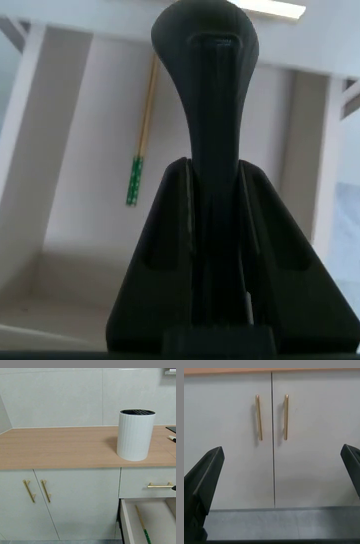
Q1. farther from camera: the spot at <28, 86> or the chopstick at <144, 132>?
A1. chopstick at <144, 132>

Q2. camera to the spot at <44, 202> distance pls
(Unit: cm)
A2. 45.7

Q3. Determine whether the spot at <256, 123> or the spot at <333, 102> is closer to the camera.
A3. spot at <333, 102>

Q4. Depth to the spot at <99, 88>, please. (Unit: cm)
A4. 50.7

